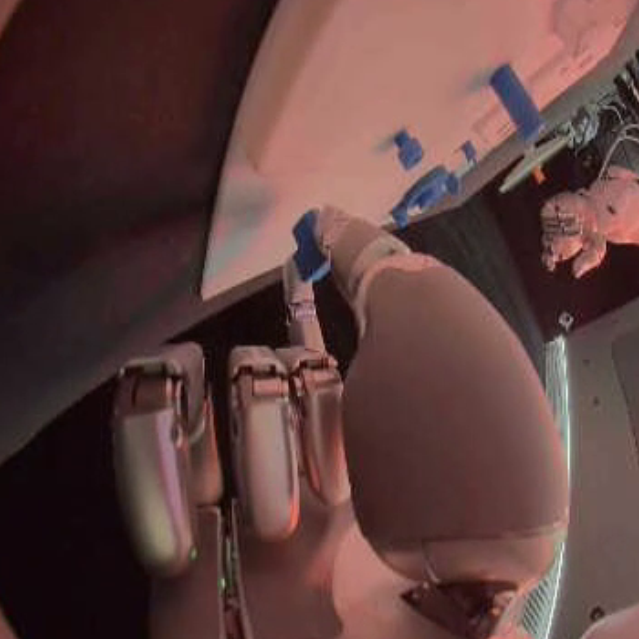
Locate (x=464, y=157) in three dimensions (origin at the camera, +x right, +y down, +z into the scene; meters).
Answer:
(0.180, -0.169, 0.250)

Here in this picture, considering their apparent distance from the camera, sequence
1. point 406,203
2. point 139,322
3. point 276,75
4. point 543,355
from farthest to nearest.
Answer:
1. point 543,355
2. point 406,203
3. point 139,322
4. point 276,75

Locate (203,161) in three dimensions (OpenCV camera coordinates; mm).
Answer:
(-46, -48, 83)

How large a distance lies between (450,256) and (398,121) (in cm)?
122.7

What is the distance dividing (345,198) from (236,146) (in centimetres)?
11.0

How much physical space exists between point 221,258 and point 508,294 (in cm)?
196.6

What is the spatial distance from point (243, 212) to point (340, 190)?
72 mm

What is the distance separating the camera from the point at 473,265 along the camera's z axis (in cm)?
125.6

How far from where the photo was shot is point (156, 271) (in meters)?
0.117

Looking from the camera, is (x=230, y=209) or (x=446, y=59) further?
(x=230, y=209)

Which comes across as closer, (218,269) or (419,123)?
(419,123)

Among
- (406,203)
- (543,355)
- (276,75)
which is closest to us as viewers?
(276,75)

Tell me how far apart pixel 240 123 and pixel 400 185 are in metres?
0.188

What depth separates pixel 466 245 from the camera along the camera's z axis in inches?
50.11

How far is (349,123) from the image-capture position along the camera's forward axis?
0.083 meters

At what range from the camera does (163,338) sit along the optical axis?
190 millimetres

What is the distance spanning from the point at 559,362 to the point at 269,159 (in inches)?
109.33

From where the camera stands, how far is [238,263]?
162 millimetres

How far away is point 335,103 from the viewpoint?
69mm

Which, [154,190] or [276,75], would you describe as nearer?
[276,75]

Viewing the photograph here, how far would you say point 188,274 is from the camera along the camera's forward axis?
143 millimetres

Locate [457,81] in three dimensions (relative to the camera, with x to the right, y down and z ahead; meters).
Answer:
(0.063, -0.095, 0.084)

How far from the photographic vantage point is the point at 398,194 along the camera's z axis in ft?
0.787
